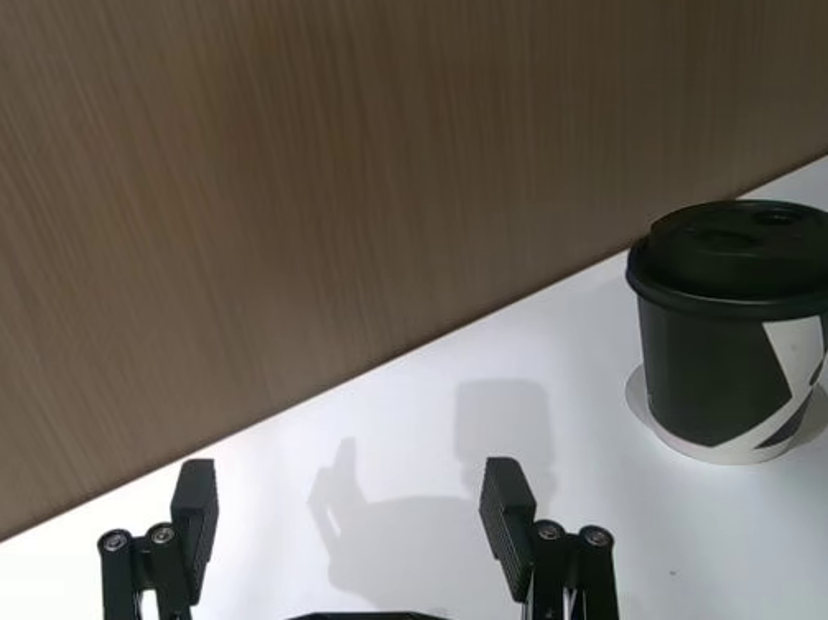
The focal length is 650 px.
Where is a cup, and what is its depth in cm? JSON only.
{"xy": [739, 346], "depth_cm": 26.0}
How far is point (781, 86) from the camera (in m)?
0.523
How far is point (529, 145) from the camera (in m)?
0.432
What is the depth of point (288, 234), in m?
0.379
